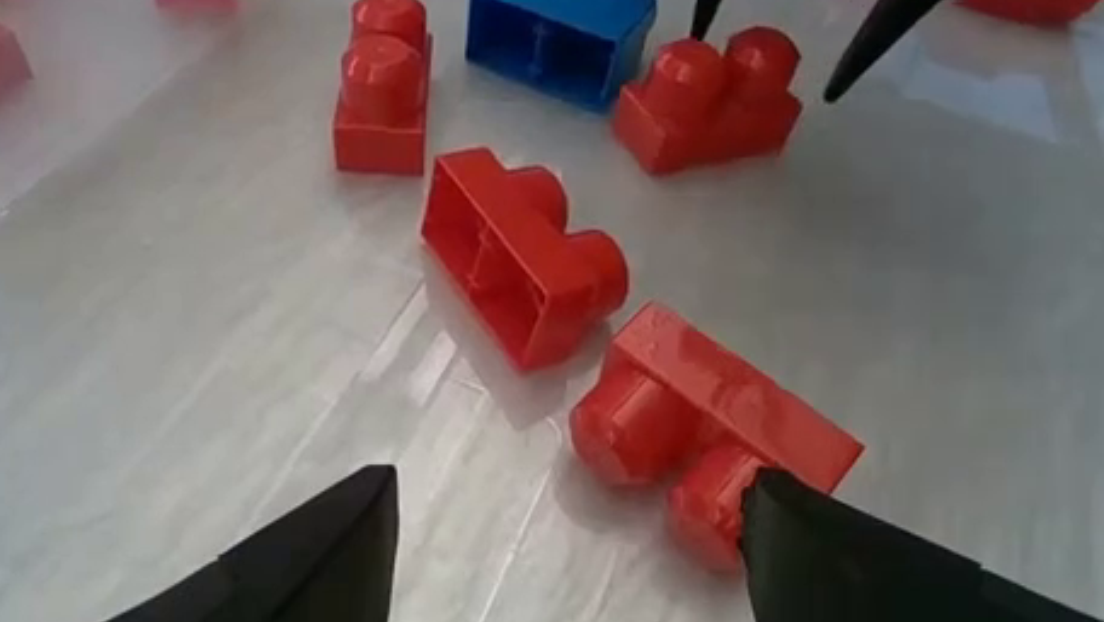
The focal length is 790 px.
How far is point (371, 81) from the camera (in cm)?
25.8
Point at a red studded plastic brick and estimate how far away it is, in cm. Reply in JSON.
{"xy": [710, 114], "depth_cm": 28.2}
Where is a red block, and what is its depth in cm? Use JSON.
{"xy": [538, 274], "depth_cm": 20.8}
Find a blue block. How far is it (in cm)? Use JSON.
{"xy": [558, 22], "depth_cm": 28.7}
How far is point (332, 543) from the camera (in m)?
0.080
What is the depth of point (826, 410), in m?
0.231
